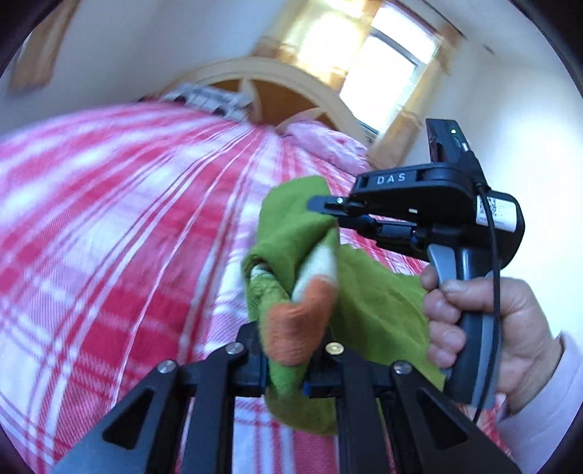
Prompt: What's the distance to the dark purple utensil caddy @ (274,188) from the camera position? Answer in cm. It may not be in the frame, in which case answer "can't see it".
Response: can't see it

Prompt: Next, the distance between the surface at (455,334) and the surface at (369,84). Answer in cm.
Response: 170.5 centimeters.

